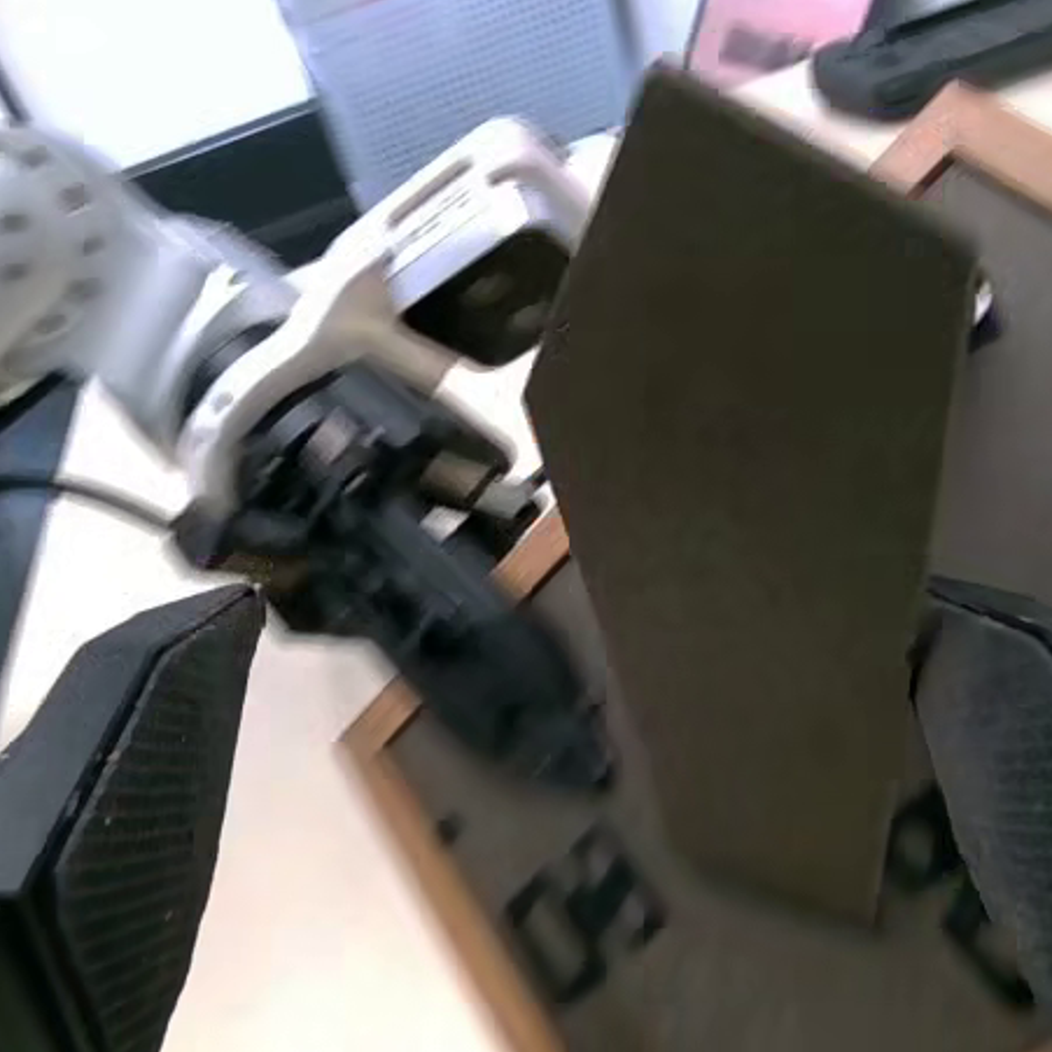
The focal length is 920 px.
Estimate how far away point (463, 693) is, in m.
0.18
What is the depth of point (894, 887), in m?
0.15
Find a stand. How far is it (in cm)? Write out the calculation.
Location: (752, 495)
Endpoints: (547, 461), (932, 521)
Apparent size = √((932 − 547)² + (521 − 461)²) = 390 px
Real size ≈ 4.2 cm
Distance = focal length × real size / apparent size = 920 × 4.2 / 390 = 9.9 cm
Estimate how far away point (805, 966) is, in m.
0.16
